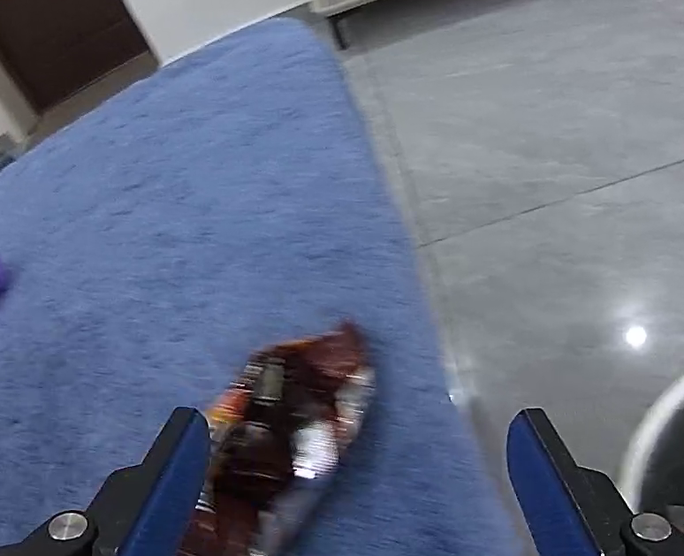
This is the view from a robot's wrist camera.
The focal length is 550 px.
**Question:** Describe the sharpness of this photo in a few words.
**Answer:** Blurry, with visible motion blur.

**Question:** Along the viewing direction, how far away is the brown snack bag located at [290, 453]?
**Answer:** about 16.0 centimetres

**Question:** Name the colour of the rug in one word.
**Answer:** Blue

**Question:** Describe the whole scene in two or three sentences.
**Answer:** A shiny, crumpled brown wrapper or packet lies on a blue rug, between the two fingers of a gripper. Beside the rug is a glossy grey tiled floor reflecting a bright light, with part of a round, pale-rimmed object at the right edge. A white wall and a dark brown door-like panel are visible in the background.

